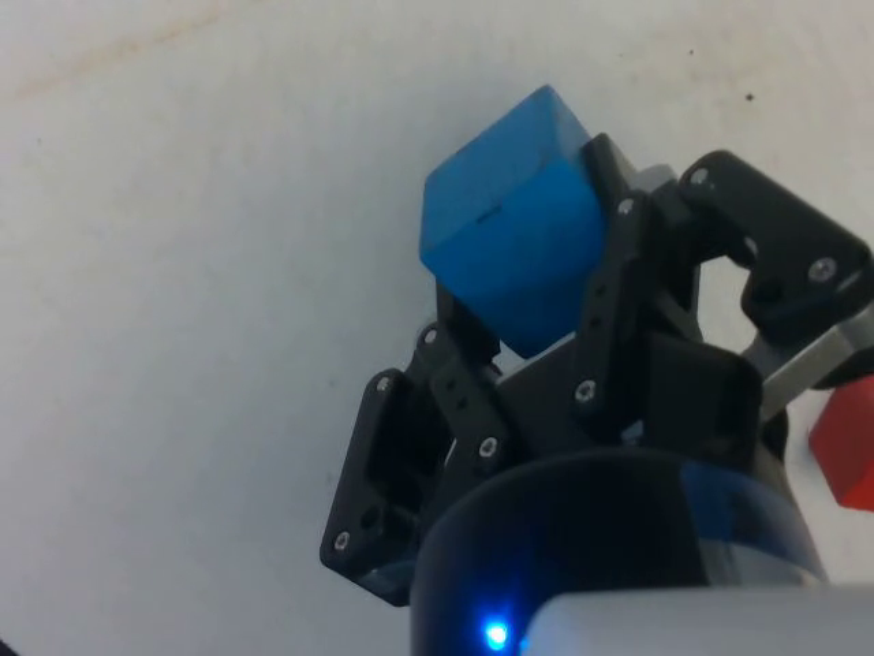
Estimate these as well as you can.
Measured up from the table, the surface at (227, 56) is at zero centimetres.
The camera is thirty-four centimetres above the table.
